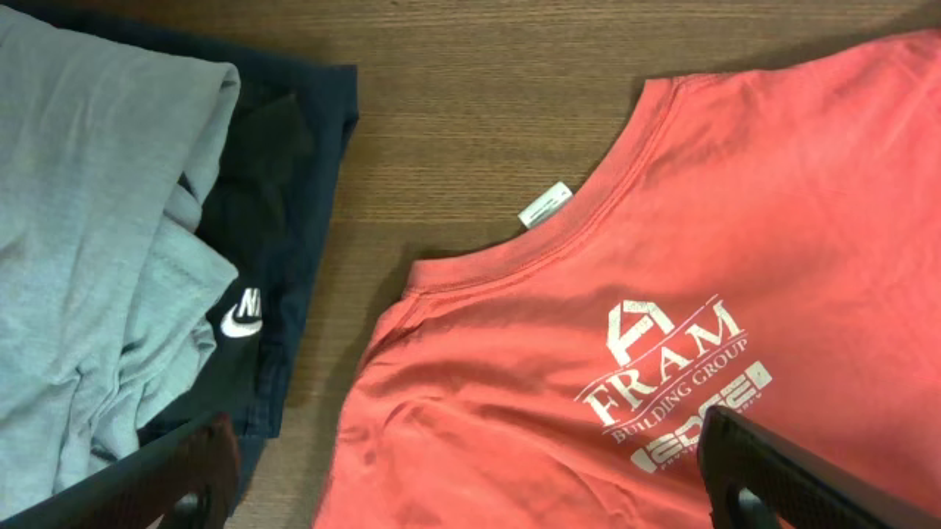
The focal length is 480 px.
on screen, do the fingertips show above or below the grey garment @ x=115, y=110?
below
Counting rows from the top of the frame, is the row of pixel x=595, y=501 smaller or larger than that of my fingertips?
larger
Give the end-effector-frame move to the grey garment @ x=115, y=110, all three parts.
left: 5.8 in, up: 1.7 in, forward: 5.2 in
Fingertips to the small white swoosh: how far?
~7.1 in
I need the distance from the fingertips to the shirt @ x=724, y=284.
~9.4 in
